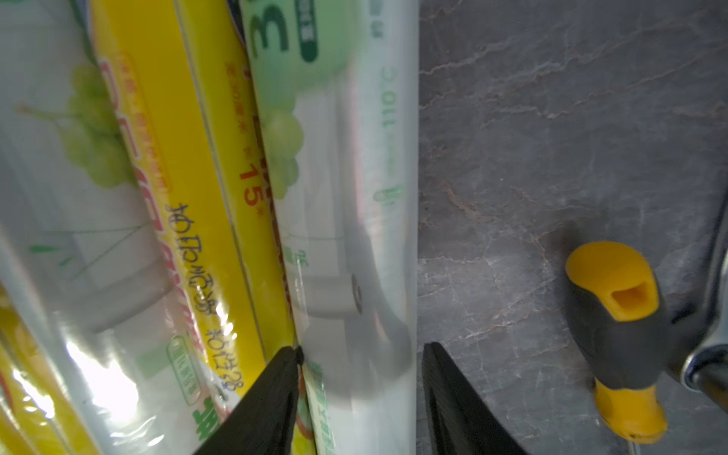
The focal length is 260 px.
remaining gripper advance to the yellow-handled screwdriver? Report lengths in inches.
0.4 inches

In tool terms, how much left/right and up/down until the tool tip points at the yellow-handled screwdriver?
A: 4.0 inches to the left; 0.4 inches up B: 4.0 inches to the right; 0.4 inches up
B

